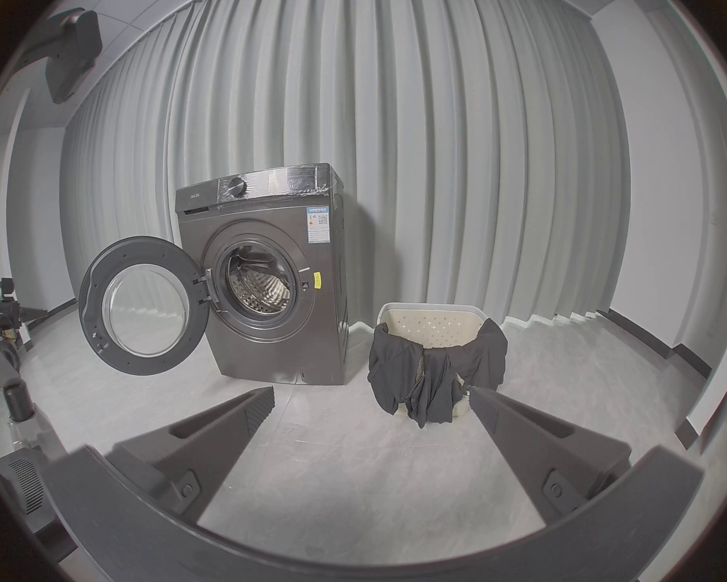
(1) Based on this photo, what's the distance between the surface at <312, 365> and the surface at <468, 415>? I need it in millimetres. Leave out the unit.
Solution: 639
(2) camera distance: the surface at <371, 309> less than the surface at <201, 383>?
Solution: no
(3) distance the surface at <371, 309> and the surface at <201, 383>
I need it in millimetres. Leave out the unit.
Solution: 993
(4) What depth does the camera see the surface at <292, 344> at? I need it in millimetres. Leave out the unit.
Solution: 760
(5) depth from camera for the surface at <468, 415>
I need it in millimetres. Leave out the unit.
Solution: 664
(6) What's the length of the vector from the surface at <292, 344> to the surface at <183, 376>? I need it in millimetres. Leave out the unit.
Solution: 699
